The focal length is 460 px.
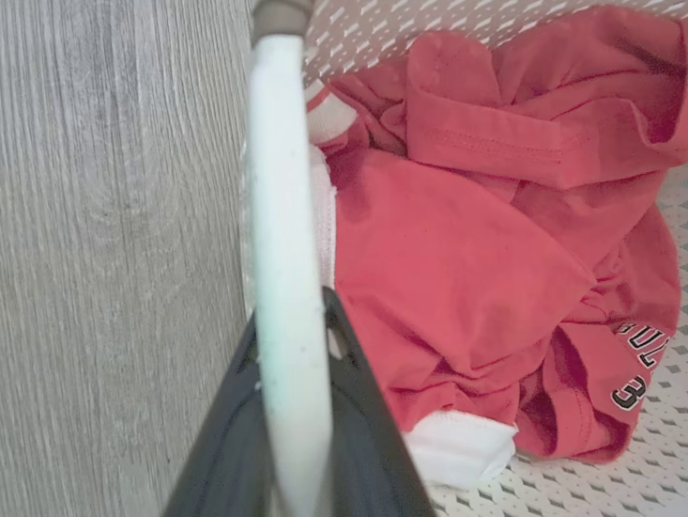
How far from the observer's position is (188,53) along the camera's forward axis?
0.830ft

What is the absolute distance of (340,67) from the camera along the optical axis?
188mm

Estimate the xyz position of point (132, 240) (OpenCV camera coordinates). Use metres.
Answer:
(-0.115, -0.010, 0.239)

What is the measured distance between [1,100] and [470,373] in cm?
26.8

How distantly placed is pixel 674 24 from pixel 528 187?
0.086m

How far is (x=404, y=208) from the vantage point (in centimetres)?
19.9

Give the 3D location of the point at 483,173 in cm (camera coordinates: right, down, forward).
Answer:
(6.2, -3.9, 20.9)

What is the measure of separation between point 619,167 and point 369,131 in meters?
0.113

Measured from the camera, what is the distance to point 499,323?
20.7cm

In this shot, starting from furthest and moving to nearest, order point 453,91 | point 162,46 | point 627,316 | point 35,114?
point 627,316 → point 162,46 → point 35,114 → point 453,91

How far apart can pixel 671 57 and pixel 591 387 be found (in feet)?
0.508

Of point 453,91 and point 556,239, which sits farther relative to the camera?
point 556,239

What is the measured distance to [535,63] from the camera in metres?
0.202

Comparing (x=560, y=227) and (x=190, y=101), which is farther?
(x=190, y=101)

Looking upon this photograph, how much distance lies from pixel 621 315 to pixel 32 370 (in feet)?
1.051

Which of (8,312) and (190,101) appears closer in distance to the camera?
(8,312)

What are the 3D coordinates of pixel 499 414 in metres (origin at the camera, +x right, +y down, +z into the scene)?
(0.075, 0.075, 0.228)

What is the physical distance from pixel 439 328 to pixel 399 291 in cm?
2.4

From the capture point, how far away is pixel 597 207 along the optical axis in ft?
0.733

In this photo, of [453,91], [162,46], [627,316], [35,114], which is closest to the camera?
[453,91]

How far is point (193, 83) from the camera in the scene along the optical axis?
0.254m

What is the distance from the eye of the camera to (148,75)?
0.804ft

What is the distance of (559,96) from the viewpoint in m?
0.204
